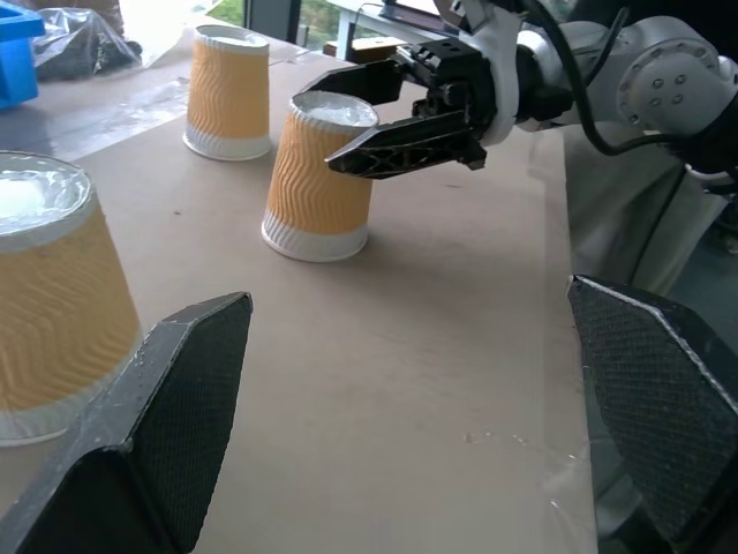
| the spot at pixel (618, 395) depth (from camera) | 8.0 cm |
| the spot at pixel (162, 337) depth (from camera) | 7.0 cm |
| the spot at pixel (294, 296) depth (from camera) | 24.8 cm |
